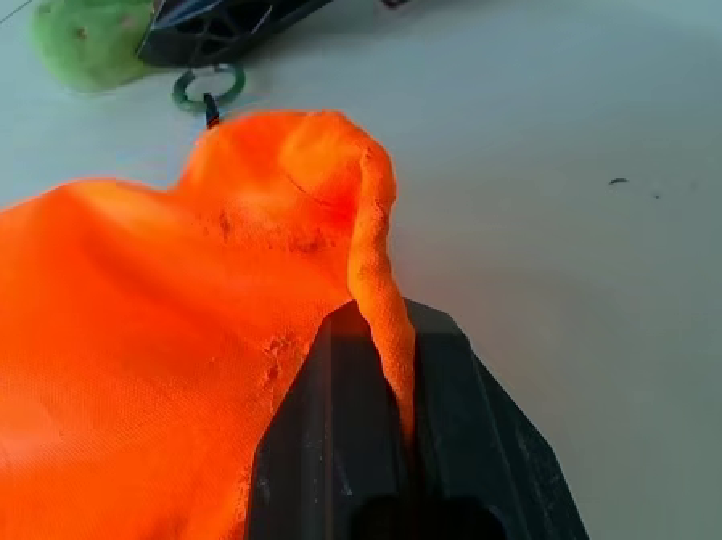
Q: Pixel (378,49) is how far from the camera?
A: Estimated at 20.4 cm.
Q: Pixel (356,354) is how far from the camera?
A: Estimated at 7.4 cm.
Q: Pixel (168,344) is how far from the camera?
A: Estimated at 11.7 cm.
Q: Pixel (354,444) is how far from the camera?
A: Estimated at 6.5 cm.
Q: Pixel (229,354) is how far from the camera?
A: Estimated at 11.5 cm.
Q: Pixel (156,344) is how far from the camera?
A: Estimated at 11.7 cm.
